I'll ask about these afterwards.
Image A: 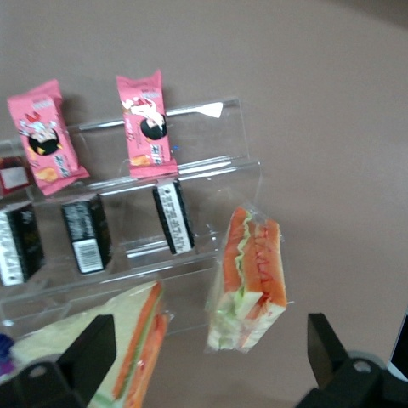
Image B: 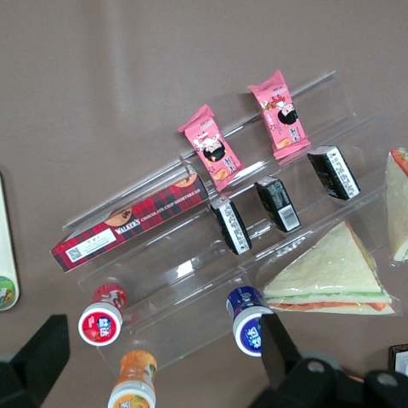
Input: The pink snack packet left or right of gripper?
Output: right
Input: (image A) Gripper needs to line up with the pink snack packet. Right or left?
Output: left
